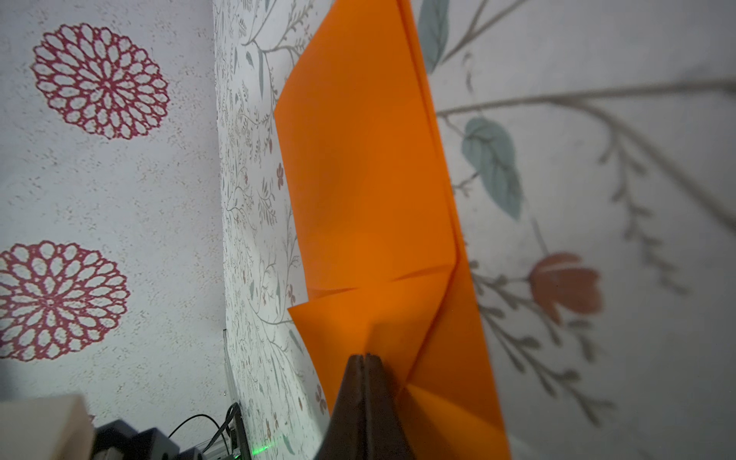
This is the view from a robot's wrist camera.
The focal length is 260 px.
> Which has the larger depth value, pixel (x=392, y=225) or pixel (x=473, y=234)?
pixel (x=392, y=225)
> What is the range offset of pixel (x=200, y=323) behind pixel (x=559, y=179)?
553 mm
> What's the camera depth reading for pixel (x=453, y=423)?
69 mm
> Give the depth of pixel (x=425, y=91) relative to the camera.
71 mm
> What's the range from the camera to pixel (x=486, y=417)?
61 mm
